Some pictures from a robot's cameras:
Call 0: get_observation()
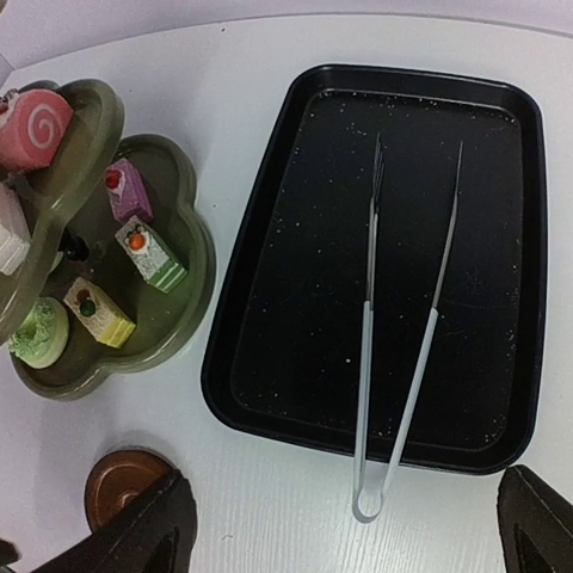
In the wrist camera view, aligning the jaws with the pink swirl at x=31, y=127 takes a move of 8.3 inches left and 3.7 inches up.
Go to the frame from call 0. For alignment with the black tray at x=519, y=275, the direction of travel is right.
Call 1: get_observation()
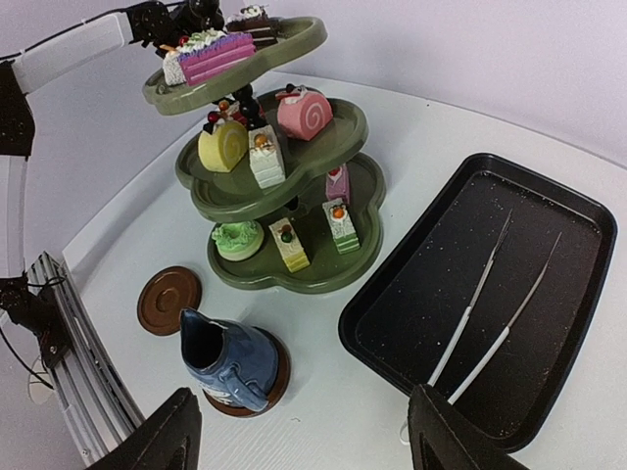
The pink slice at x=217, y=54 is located 11.0 inches from the end effector's fingertips.
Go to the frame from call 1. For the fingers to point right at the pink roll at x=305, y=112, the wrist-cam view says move up.
